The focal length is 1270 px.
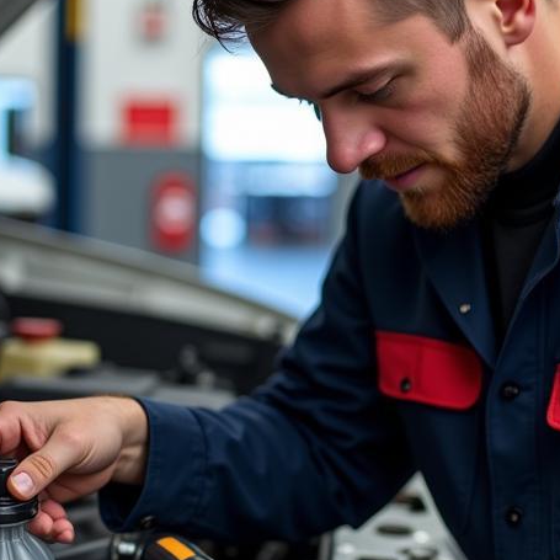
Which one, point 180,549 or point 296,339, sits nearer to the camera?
point 180,549

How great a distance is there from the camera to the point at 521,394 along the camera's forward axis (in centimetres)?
117

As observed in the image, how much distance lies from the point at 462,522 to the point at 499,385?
164 millimetres

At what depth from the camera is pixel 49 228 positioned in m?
6.56

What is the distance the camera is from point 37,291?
242 cm

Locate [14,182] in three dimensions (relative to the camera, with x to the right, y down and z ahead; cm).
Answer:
(-99, -36, 487)

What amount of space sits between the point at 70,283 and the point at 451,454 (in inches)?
58.2

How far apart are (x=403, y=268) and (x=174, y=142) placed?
7.10 meters

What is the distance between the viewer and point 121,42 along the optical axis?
333 inches

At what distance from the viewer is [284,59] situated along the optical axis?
3.73 ft

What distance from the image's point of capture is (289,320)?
233cm

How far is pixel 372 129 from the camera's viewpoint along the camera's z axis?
1154mm

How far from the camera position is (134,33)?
334 inches

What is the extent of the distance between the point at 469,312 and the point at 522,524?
213 mm

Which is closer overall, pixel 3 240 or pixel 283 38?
pixel 283 38

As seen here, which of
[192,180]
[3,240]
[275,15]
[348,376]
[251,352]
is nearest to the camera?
[275,15]

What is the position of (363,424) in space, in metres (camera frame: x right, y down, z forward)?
(0.09, 0.16, 1.42)

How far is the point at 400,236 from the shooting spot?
1388mm

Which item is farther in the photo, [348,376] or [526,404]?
[348,376]

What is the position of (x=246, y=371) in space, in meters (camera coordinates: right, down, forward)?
(-0.06, 0.15, 2.13)

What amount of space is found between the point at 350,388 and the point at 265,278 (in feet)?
25.4

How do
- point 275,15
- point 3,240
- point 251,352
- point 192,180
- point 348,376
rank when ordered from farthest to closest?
point 192,180, point 3,240, point 251,352, point 348,376, point 275,15

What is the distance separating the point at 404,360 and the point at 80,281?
54.8 inches
